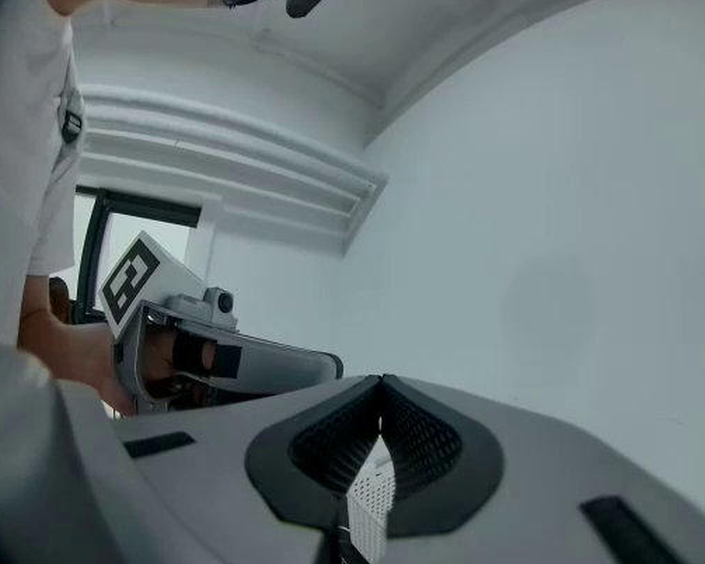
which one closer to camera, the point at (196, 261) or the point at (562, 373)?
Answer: point at (562, 373)
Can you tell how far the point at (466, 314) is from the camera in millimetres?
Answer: 679
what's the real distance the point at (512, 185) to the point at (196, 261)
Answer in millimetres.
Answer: 1637
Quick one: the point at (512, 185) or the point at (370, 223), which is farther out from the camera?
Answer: point at (370, 223)
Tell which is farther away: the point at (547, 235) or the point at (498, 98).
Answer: point at (498, 98)
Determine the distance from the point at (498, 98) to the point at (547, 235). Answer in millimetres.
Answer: 652
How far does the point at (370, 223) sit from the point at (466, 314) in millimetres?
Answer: 880
